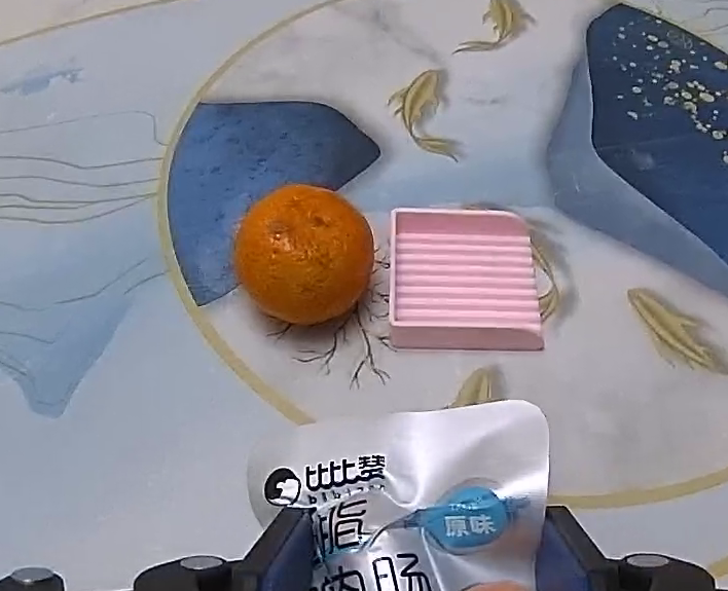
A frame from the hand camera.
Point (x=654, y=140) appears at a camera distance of 10.4 inches.
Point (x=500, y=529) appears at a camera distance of 5.6 inches.
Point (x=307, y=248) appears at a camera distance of 7.6 inches.
